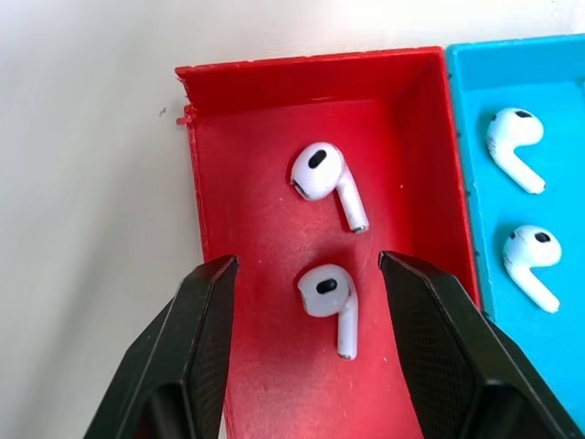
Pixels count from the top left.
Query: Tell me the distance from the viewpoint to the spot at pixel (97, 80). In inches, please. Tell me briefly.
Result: Depth: 4.8 in.
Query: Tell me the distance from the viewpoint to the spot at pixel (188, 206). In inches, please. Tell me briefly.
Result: Depth: 4.9 in.
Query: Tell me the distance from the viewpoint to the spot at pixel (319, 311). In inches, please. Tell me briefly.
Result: Depth: 4.5 in.
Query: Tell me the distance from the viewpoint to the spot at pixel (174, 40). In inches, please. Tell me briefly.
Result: Depth: 4.9 in.
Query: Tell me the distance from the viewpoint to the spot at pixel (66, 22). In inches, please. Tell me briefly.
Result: Depth: 4.8 in.
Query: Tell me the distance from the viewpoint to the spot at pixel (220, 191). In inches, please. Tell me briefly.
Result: Depth: 4.9 in.
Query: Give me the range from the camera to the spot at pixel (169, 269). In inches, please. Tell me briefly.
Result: Looks like 4.9 in.
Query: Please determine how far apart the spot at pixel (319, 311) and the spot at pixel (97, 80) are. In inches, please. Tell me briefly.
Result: Roughly 4.2 in in a straight line.
